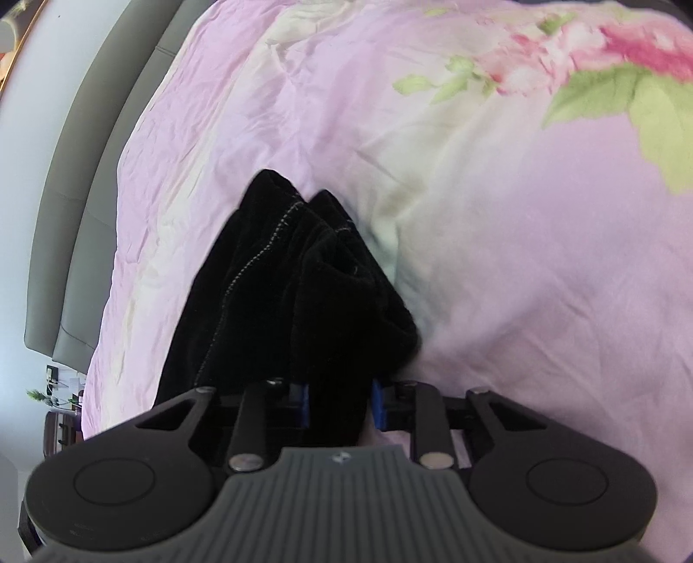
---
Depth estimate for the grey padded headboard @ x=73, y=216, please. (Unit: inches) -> roughly 36.0 inches
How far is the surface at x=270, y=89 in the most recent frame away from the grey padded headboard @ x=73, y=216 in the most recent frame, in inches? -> roughly 45.0 inches
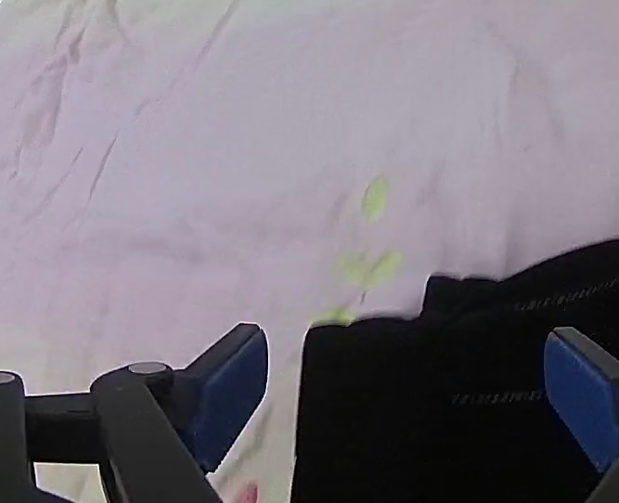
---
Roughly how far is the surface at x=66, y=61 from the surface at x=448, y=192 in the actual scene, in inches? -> roughly 13.8 inches
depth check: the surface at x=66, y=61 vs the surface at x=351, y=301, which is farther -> the surface at x=66, y=61
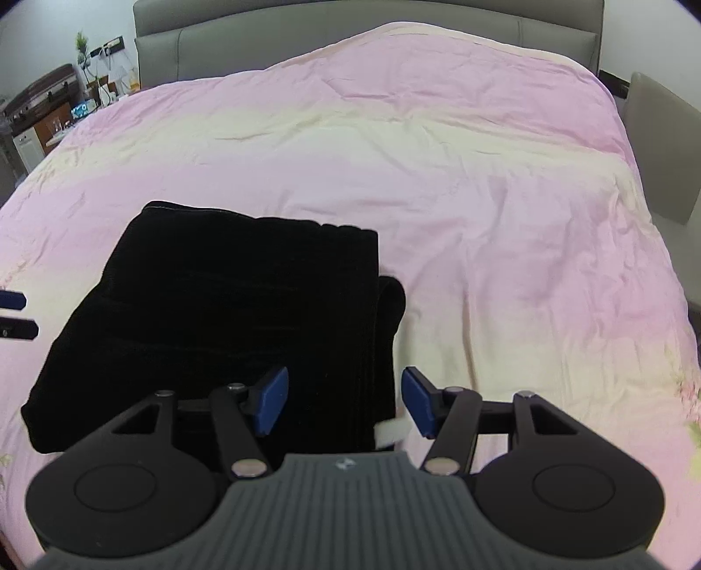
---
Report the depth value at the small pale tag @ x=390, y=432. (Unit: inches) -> roughly 8.3 inches
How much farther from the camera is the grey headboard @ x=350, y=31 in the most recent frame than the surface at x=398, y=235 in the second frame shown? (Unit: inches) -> 19.2 inches
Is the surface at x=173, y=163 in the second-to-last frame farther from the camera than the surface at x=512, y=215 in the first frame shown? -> yes
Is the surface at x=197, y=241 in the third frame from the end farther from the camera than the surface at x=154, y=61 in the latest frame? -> no
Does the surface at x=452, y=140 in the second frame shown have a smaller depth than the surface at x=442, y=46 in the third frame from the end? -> no
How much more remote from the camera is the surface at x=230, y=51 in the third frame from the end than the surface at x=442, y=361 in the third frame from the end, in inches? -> roughly 13.7 inches
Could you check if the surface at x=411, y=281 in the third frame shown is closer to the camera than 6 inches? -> no
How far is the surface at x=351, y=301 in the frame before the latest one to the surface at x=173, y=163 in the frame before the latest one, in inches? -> roughly 6.3 inches
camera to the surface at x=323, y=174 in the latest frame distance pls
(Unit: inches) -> roughly 17.9 inches
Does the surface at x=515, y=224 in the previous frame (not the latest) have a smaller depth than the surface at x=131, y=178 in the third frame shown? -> yes
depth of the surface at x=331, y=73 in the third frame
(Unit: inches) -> roughly 27.5 inches
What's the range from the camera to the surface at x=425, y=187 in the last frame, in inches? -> roughly 16.8 inches
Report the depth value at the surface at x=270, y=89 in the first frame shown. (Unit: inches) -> roughly 12.5 inches
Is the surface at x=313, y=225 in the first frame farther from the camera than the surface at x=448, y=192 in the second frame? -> no
